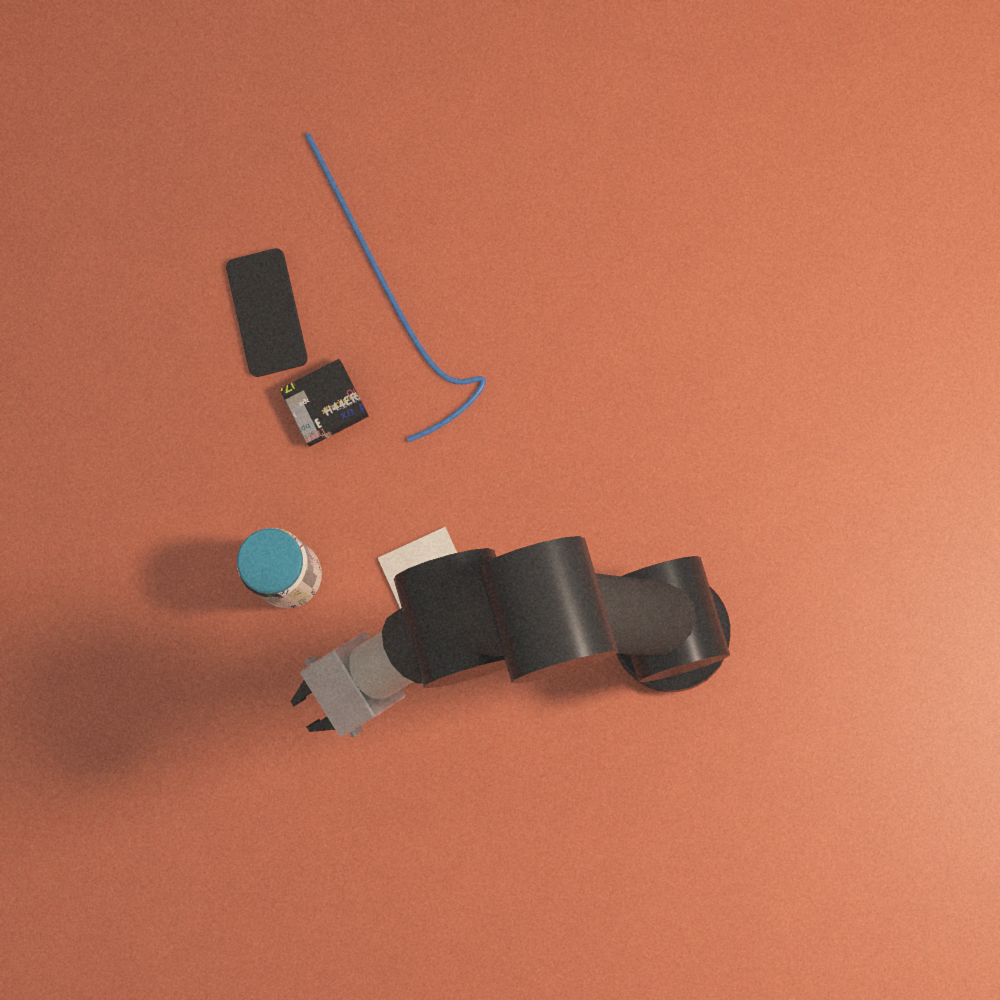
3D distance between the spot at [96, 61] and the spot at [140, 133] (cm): 11
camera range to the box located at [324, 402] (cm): 273
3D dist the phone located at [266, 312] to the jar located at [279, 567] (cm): 34
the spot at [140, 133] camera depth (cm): 282
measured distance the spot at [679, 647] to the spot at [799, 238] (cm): 54
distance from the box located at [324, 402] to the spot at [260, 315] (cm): 13
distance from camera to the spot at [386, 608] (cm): 271
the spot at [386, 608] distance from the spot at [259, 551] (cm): 18
